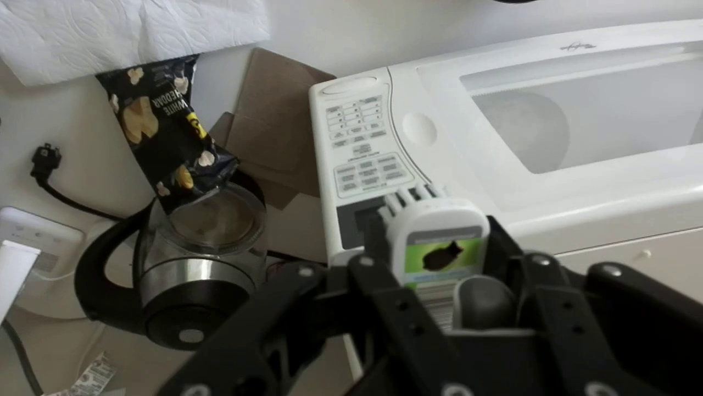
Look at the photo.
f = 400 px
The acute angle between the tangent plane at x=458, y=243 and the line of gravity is 72°.
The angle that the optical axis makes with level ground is 47°.
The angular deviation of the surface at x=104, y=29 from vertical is 88°.
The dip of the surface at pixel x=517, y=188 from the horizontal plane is 87°.
